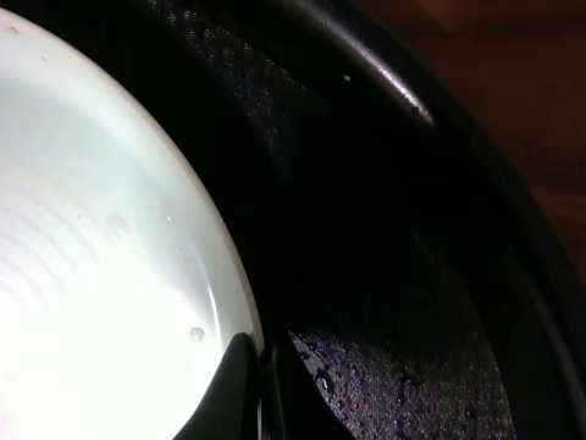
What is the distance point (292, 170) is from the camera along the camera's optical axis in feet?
0.327

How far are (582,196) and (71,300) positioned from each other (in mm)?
134

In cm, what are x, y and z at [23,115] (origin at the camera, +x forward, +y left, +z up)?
(9.7, 7.1, 2.8)

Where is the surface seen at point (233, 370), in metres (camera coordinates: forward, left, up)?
(0.073, 0.011, -0.028)

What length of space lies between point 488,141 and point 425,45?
0.089 ft

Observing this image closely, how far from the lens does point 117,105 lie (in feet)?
0.308

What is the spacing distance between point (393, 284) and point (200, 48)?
0.076m

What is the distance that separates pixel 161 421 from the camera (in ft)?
0.356

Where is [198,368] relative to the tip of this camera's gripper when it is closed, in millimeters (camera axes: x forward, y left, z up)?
(11, 15, -6)

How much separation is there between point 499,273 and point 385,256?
0.025 m

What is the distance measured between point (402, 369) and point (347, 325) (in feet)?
0.059

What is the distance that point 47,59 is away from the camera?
9.4 centimetres

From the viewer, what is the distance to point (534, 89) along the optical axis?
9.8 cm

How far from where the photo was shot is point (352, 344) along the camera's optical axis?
0.343ft

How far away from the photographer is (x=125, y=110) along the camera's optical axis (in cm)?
9.4

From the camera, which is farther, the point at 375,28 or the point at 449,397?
the point at 449,397

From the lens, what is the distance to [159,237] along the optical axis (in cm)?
9.7

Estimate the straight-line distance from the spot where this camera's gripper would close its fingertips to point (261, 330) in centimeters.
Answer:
1.1

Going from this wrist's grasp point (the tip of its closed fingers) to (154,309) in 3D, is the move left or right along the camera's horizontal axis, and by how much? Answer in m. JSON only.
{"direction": "left", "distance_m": 0.027}

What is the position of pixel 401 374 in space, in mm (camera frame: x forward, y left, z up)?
(105, -27, -40)

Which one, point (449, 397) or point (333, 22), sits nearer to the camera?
point (333, 22)

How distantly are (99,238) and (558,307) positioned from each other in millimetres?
114

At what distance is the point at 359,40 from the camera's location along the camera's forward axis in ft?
0.275

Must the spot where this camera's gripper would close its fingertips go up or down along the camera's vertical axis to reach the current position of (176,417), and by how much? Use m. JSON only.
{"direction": "down", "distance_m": 0.021}
